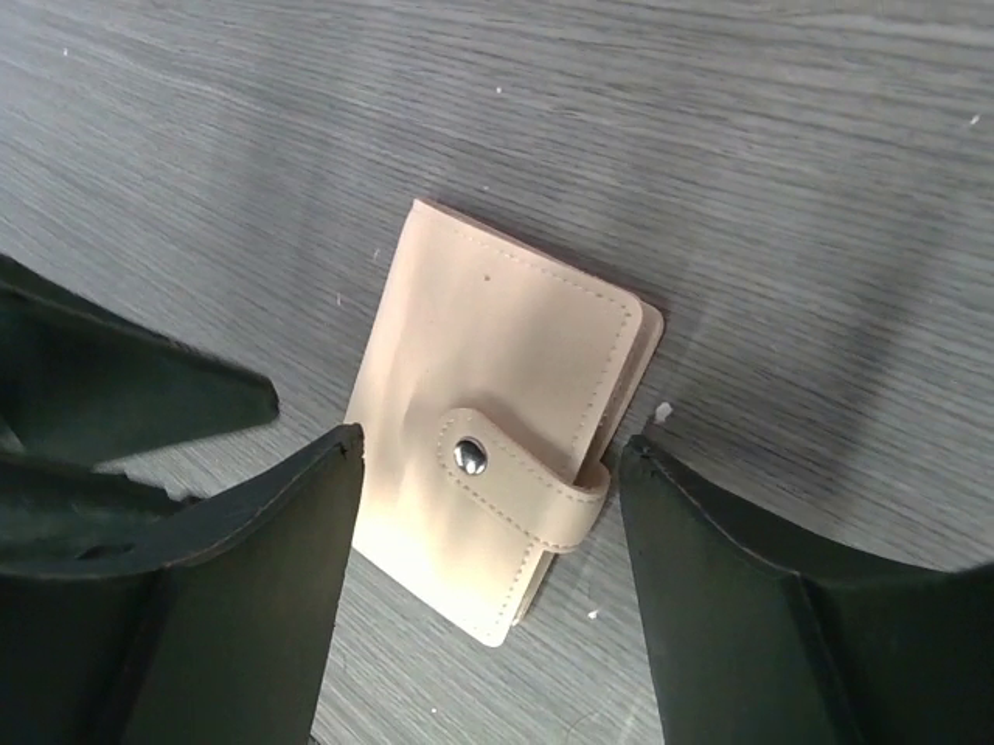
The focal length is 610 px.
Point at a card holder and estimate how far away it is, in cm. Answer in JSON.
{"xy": [505, 360], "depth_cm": 15.0}
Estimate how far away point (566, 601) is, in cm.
17.2
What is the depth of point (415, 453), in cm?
16.8
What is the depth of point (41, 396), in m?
0.159
